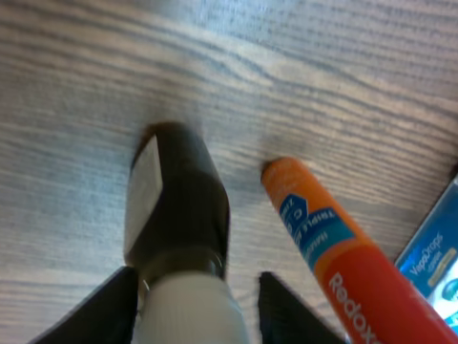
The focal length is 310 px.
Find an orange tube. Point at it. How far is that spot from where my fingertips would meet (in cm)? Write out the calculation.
Where the fingertips would meet: pixel (194, 282), depth ≈ 9.5 cm
Orange tube: pixel (387, 315), depth ≈ 9.4 cm
Forward = object depth - fingertip depth = 9.4 - 9.5 = -0.1 cm
Right of the fingertips ≈ 5.9 cm
Down from the fingertips ≈ 1.0 cm
Distance = sqrt(forward^2 + right^2 + down^2) = sqrt((-0.1)^2 + 5.9^2 + 1.0^2) = 6.0 cm
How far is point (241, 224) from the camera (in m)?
0.197
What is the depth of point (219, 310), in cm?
7.5
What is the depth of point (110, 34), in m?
0.135
